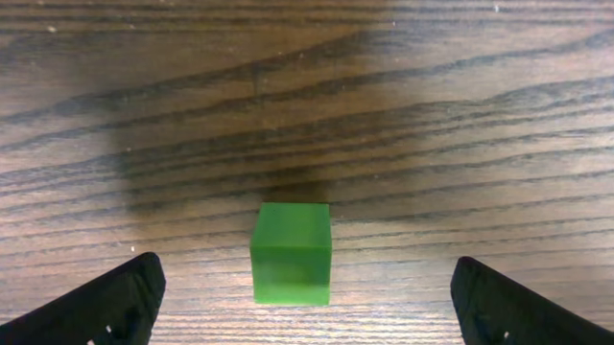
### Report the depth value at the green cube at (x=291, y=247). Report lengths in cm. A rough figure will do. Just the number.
10

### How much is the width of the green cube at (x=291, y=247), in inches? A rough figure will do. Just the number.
1

